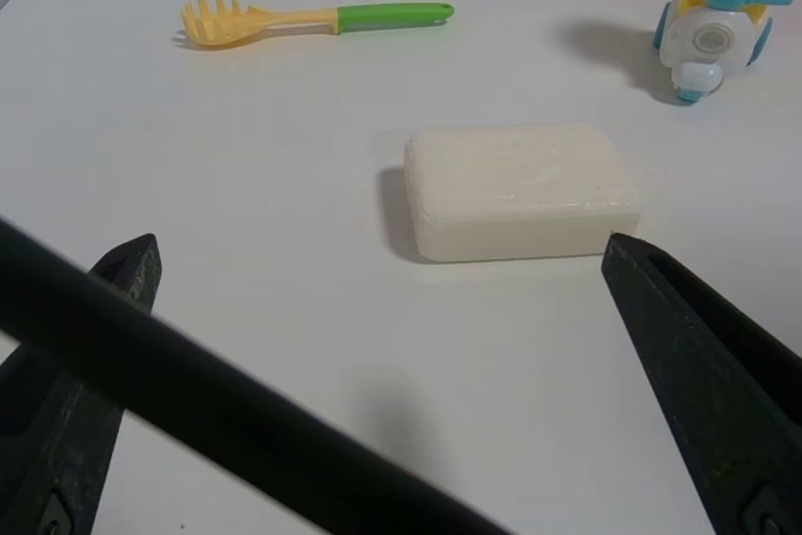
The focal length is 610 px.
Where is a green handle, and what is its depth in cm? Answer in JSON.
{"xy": [360, 16], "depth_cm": 38.6}
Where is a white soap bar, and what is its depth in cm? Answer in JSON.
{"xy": [520, 190], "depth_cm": 23.3}
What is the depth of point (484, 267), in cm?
24.1
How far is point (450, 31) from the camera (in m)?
0.392
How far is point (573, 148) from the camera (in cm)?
24.9
